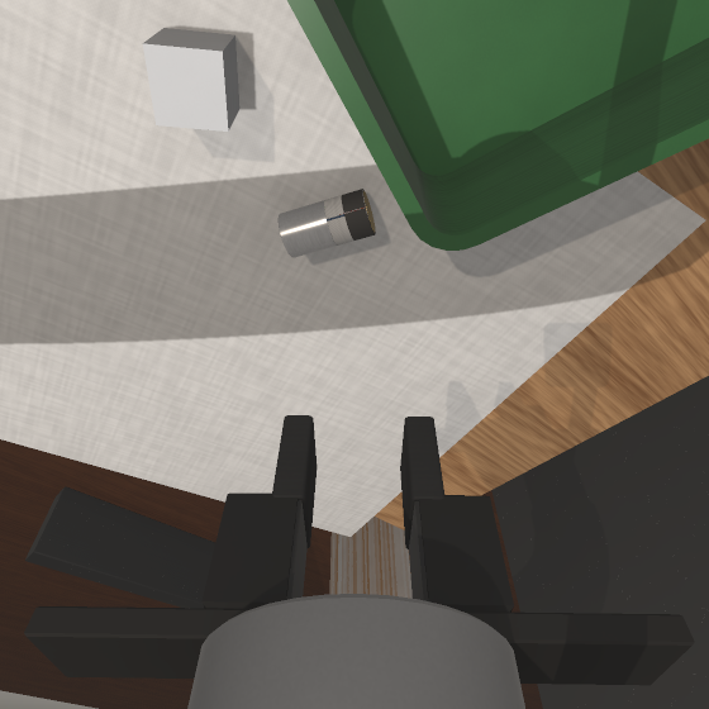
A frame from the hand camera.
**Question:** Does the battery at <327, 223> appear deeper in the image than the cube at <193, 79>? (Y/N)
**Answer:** Y.

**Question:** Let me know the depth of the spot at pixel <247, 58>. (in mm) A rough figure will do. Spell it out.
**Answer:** Two hundred forty-six millimetres.

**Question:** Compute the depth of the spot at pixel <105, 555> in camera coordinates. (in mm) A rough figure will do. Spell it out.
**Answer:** One thousand eight hundred ten millimetres.

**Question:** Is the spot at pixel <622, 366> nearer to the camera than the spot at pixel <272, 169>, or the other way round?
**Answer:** The spot at pixel <272, 169>.

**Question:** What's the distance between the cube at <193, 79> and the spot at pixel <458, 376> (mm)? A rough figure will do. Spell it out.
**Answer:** Two hundred sixty-five millimetres.

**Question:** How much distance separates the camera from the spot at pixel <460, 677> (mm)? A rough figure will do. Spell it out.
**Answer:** Eighty-two millimetres.

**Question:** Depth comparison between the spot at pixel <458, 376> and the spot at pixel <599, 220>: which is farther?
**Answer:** The spot at pixel <458, 376>.

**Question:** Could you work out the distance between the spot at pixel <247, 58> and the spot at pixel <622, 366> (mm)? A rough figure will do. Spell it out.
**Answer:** Three hundred twenty-seven millimetres.

